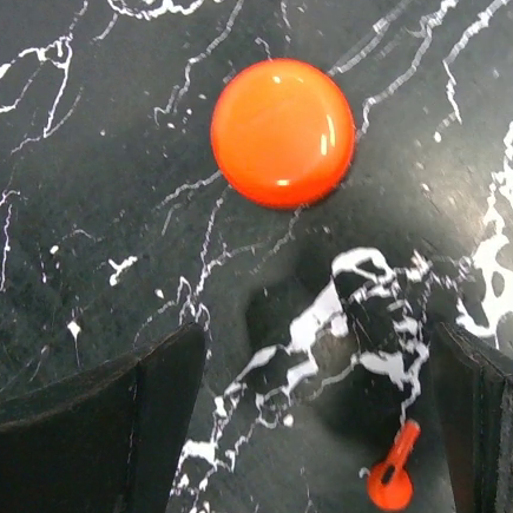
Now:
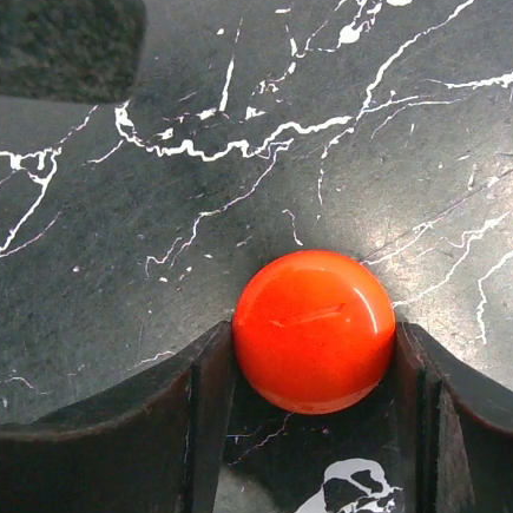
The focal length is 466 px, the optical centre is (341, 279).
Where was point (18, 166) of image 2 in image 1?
[43, 58]
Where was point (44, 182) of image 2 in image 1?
[65, 66]
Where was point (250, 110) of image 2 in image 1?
out of view
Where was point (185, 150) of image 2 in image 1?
[167, 8]
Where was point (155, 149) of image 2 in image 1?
[143, 14]
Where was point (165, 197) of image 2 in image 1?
[159, 54]
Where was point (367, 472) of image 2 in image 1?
[369, 259]
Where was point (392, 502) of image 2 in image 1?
[396, 284]
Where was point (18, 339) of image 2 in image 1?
[72, 199]
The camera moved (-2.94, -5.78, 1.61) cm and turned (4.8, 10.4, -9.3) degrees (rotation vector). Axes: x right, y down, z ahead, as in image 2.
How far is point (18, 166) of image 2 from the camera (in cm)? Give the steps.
In image 1: (43, 58)
Lens distortion: too large to triangulate
Depth ≈ 15.3 cm
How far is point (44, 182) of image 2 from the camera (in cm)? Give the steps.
In image 1: (65, 66)
Lens distortion: small
With the camera's turn undone = (65, 66) rotated by (-4.8, -10.4, 9.3) degrees = (-8, 36)
Shift in y = 36 - 182 = -146 px
Pixels from centre = 36 - 279 = -243 px
Depth = (focal length · move down - pixels from centre · move ahead) / shift = (466 · (-5.78) - (-243) · 1.61) / (-146) = (-2693.48 - (-391.23)) / (-146) = -2302.25 / (-146) = 15.8 cm
